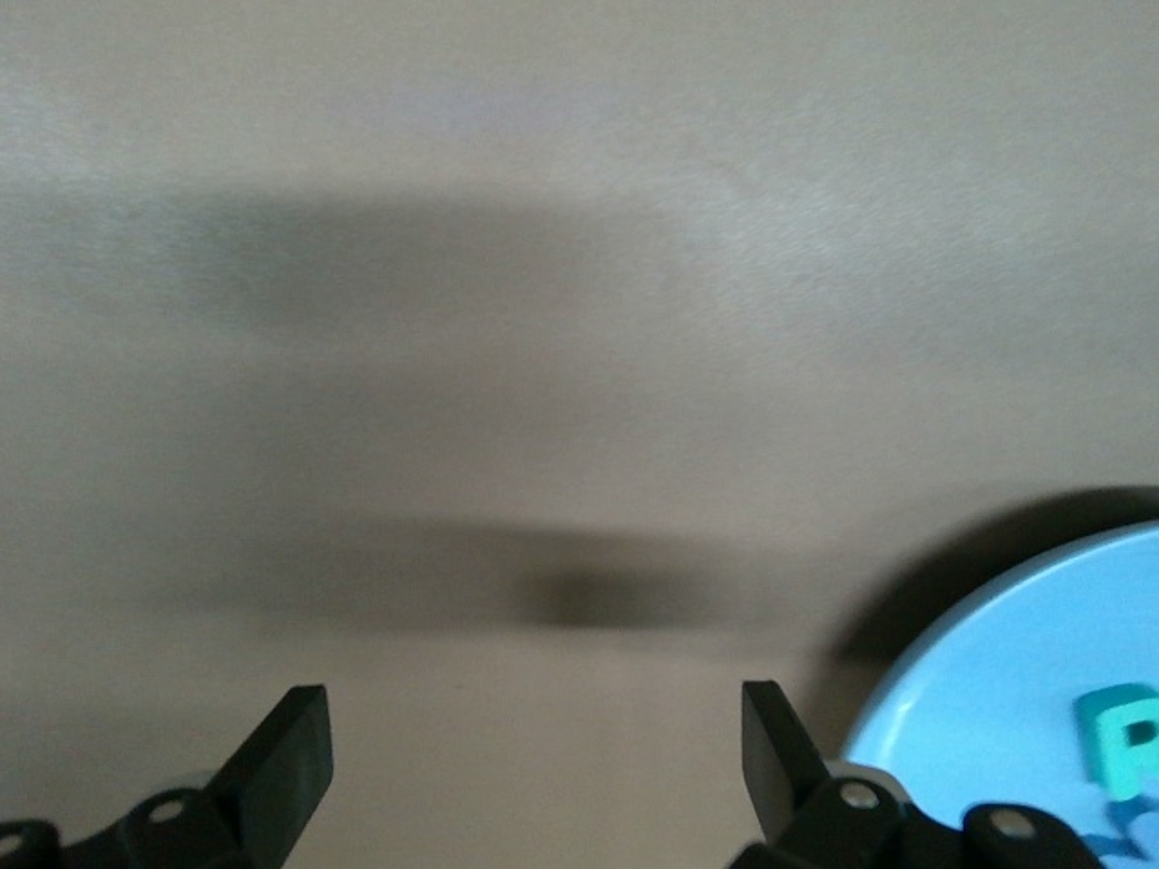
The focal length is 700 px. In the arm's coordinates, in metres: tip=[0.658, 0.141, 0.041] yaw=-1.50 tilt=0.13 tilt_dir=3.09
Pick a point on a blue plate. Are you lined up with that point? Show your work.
Blue plate: at (987, 726)
Where the gripper would land: (547, 603)
Offset right in the image ≈ 0.134 m
Offset up in the image ≈ -0.042 m
Image right, in the arm's axes = (cos(yaw), sin(yaw)) = (cos(-1.50), sin(-1.50)) = (0.071, -0.997)
Image up, in the arm's axes = (-sin(yaw), cos(yaw)) = (0.997, 0.071)
Move = offset right · image right + offset up · image up = 0.134 · (0.071, -0.997) + (-0.042) · (0.997, 0.071) = (-0.032, -0.137) m
New position = tip + move = (0.658, 0.141) + (-0.032, -0.137) = (0.626, 0.004) m
Distance to move = √((-0.032)² + (-0.137)²) = 0.141 m
Lined up (within 0.02 m)? 0.141 ≥ 0.02, so no
